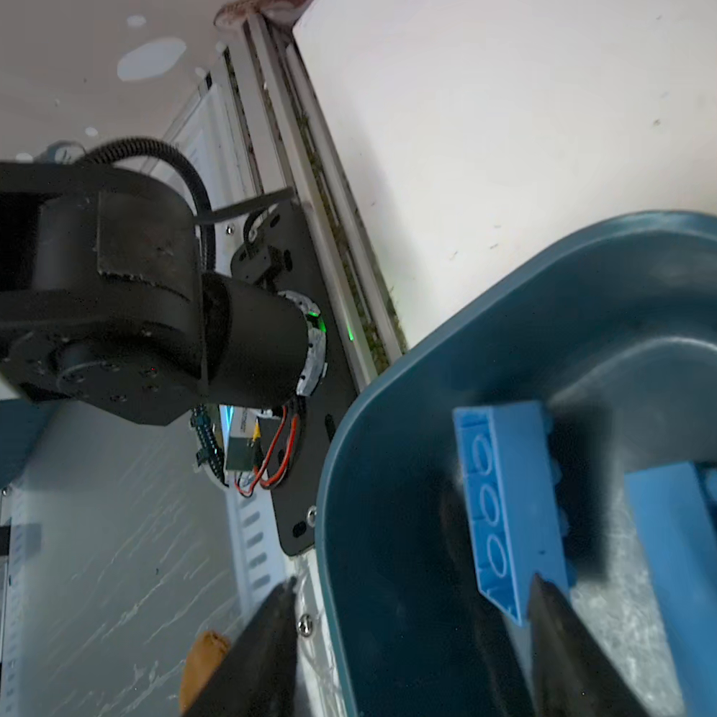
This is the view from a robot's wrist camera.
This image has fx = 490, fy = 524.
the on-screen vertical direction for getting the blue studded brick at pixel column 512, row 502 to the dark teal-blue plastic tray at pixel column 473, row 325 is up
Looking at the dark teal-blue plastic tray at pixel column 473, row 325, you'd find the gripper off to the left in this shot.
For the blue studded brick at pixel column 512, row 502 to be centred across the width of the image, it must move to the left.
